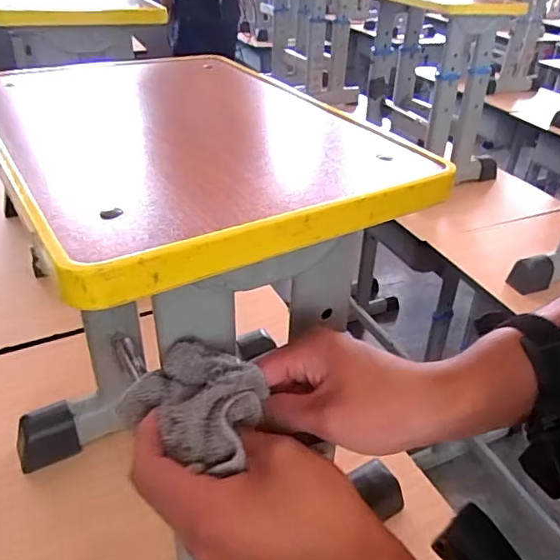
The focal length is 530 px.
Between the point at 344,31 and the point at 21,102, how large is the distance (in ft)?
4.378

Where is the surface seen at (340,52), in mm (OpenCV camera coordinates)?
(191, -717, 1619)

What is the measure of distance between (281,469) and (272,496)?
1.4 centimetres

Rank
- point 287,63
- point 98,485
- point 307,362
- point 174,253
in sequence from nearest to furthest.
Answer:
1. point 174,253
2. point 307,362
3. point 98,485
4. point 287,63

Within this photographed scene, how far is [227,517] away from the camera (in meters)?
0.255

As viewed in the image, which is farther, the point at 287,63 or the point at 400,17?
the point at 287,63

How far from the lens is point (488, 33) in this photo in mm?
1056

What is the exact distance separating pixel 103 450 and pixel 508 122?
1.722 meters

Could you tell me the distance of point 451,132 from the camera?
3.998 feet

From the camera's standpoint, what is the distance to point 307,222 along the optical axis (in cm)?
26.7

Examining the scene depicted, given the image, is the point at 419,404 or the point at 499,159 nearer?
the point at 419,404

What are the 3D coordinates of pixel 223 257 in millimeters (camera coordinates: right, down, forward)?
(-26, -11, 248)

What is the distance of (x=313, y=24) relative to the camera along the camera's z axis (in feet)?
4.892

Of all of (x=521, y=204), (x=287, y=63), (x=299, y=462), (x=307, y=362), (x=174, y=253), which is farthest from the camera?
(x=287, y=63)

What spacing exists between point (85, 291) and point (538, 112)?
2062 millimetres

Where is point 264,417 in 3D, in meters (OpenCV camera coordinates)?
(-0.008, 0.080, 0.308)

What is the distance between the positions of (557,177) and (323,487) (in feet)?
6.062

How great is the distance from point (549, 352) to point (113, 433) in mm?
527

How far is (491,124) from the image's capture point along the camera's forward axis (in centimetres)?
179.6

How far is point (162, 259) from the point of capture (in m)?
0.232

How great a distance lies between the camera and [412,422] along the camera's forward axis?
0.932 feet

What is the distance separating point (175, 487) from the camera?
0.262 metres

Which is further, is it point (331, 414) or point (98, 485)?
point (98, 485)
